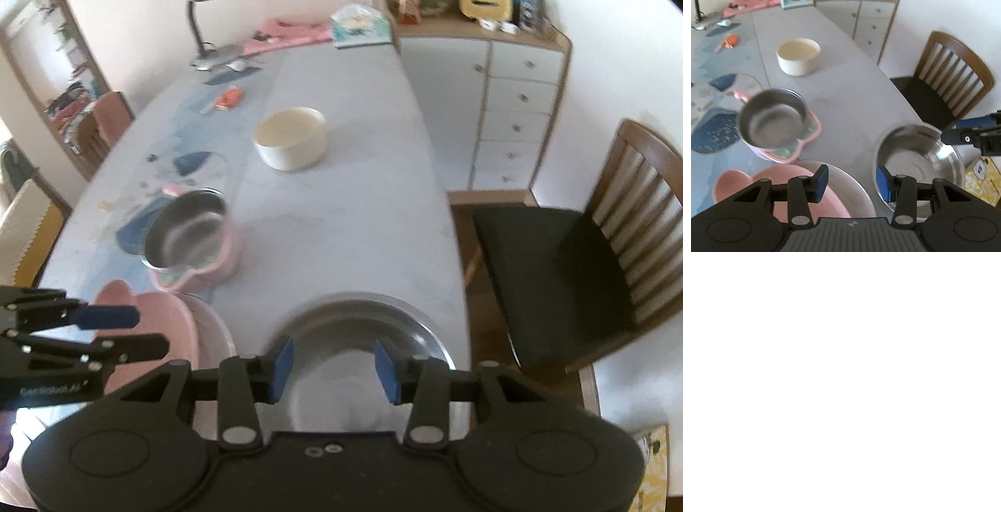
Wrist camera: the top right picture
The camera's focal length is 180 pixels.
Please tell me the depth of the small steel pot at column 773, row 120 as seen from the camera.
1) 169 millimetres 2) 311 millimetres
2) 311 millimetres
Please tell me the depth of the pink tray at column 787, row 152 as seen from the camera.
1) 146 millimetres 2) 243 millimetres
2) 243 millimetres
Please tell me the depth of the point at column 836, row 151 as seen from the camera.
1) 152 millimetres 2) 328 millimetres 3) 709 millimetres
2) 328 millimetres
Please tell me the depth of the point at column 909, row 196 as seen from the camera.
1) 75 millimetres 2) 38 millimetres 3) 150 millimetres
1) 75 millimetres
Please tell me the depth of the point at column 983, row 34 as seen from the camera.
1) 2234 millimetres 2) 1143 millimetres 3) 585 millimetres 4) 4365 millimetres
3) 585 millimetres
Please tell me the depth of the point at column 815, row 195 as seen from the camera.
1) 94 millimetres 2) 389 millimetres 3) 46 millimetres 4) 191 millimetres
1) 94 millimetres
